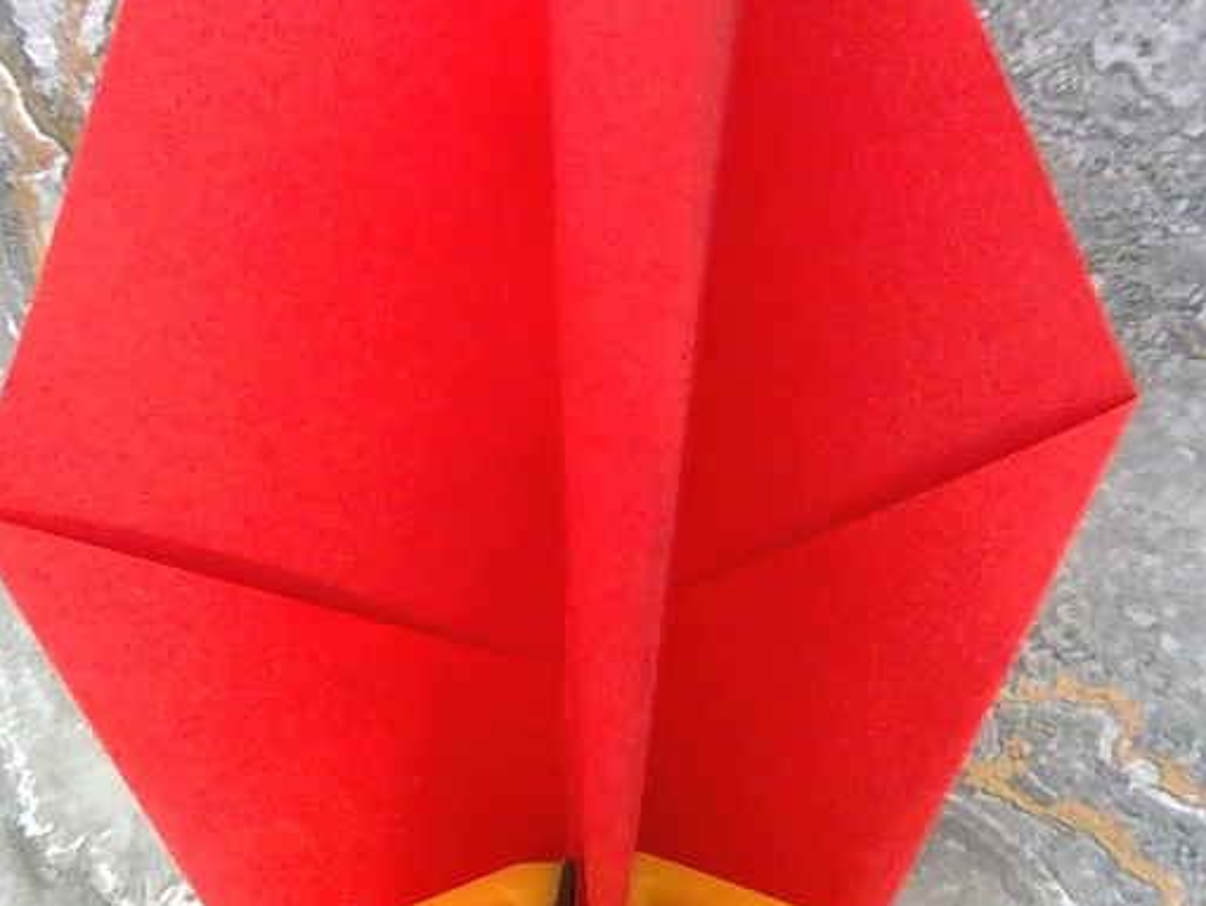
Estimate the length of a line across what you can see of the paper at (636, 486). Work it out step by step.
Real span ~ 9.8 cm
Edges: (55, 237), (1014, 648)
Apparent span = sqrt((1014 - 55)**2 + (648 - 237)**2) = 1043 px
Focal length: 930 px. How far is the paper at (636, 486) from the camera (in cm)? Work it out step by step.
Distance = focal length * real span / apparent span = 930 * 9.8 / 1043 = 8.7 cm
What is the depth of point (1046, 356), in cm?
8.6
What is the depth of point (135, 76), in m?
0.081
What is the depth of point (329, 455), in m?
0.087
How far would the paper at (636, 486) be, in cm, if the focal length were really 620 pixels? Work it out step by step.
Distance = focal length * real span / apparent span = 620 * 9.8 / 1043 = 5.8 cm
